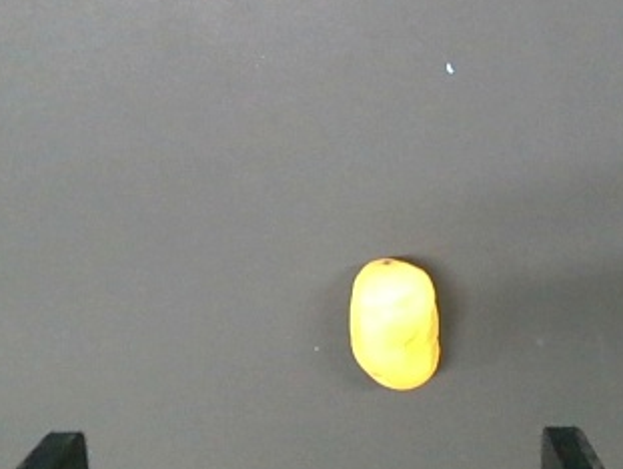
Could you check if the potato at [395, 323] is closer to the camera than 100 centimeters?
yep
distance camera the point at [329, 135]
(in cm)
53.1 centimeters
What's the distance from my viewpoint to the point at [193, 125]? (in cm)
54.1 centimeters
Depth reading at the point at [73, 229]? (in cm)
57.2 centimeters
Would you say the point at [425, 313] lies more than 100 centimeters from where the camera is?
nope
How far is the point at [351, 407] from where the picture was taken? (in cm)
58.5 centimeters
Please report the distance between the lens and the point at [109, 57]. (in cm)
53.5 centimeters
